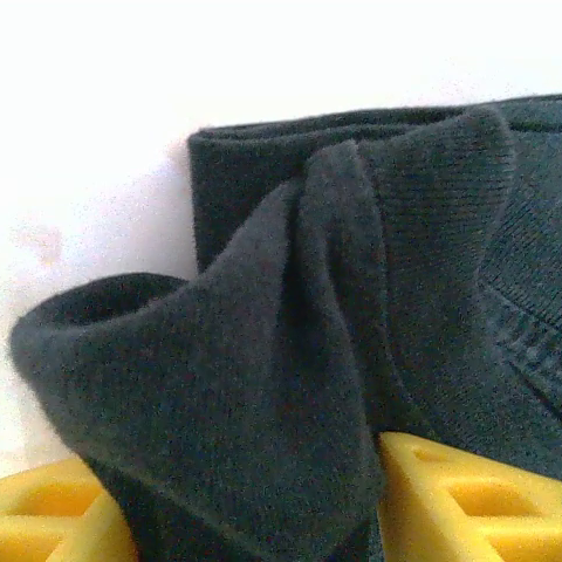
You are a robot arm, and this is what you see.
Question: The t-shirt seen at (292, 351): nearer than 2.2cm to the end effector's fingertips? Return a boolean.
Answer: False

